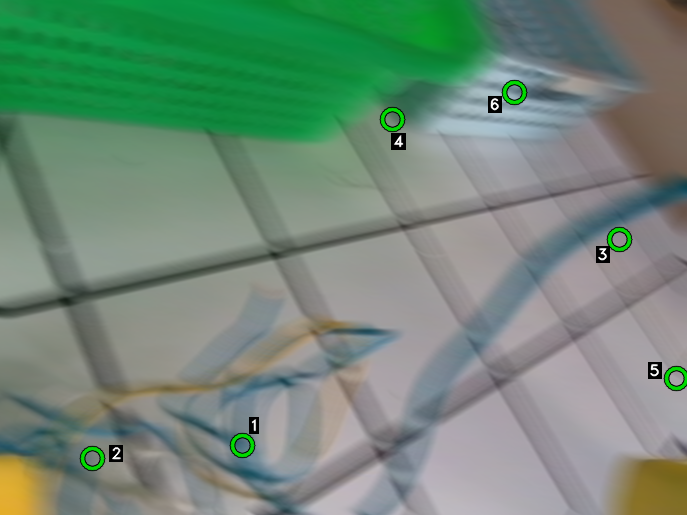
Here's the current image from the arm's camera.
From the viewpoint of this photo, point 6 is 0.402 m away.
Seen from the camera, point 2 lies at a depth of 0.183 m.
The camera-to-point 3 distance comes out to 0.508 m.
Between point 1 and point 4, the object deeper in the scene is point 4.
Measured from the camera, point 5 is 0.438 m away.
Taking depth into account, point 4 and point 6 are 0.084 m apart.
